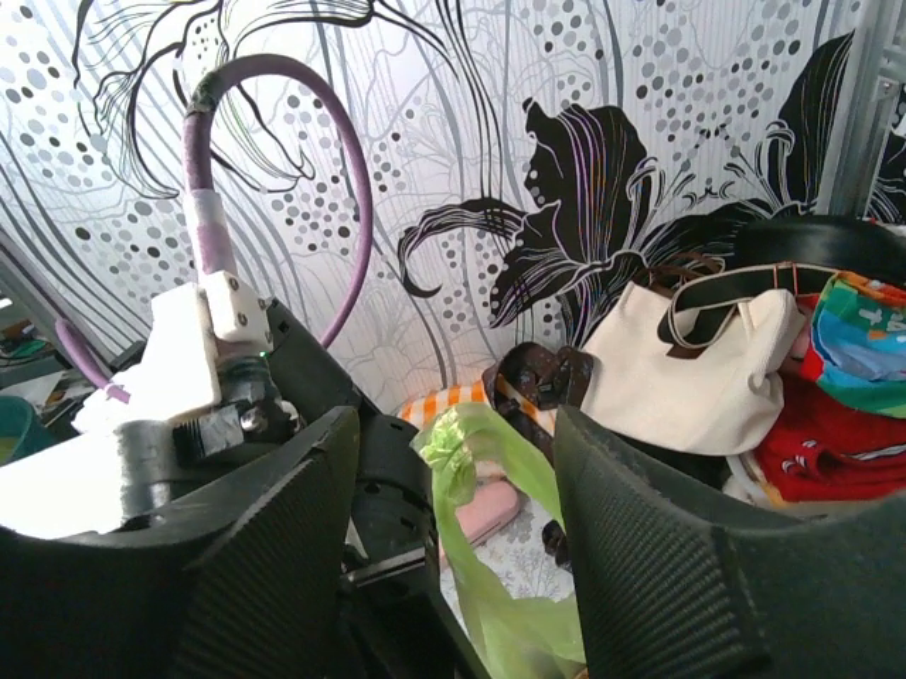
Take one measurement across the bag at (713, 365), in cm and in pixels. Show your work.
True span ≈ 25.0 cm
Edge pixels: (594, 335), (780, 382)
Span in pixels = sqrt((780 - 594)^2 + (382 - 335)^2) = 192 px
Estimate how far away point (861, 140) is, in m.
0.69
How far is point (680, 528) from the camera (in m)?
0.07
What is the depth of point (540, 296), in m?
0.81
